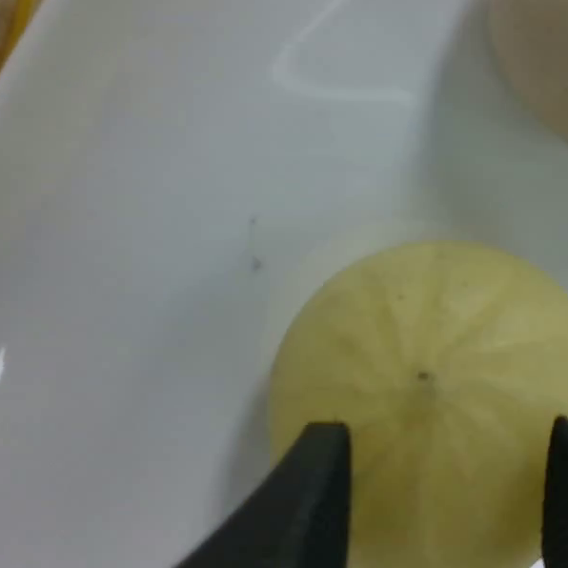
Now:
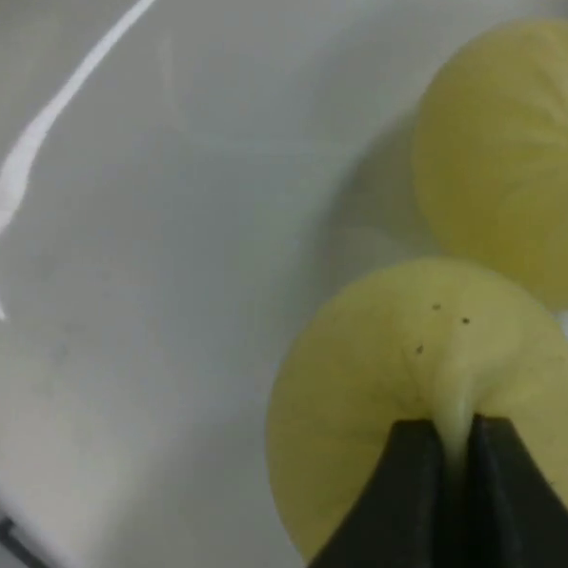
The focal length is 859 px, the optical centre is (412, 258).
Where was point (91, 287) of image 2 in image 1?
out of view
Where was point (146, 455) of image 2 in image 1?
out of view
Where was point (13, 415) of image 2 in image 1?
out of view
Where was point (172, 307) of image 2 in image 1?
out of view
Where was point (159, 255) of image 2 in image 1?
out of view
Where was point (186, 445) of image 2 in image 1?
out of view
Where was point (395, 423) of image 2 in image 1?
on the gripper
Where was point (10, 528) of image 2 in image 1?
out of view
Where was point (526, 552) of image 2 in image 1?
on the gripper
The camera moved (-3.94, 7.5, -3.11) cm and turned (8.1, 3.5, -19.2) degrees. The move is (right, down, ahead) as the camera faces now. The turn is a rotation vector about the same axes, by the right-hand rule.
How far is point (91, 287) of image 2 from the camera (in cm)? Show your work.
Match in image 1: out of view, so can't triangulate
Depth ~ 15.5 cm
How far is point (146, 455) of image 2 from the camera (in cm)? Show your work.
Match in image 1: out of view, so can't triangulate
Depth ~ 16.0 cm
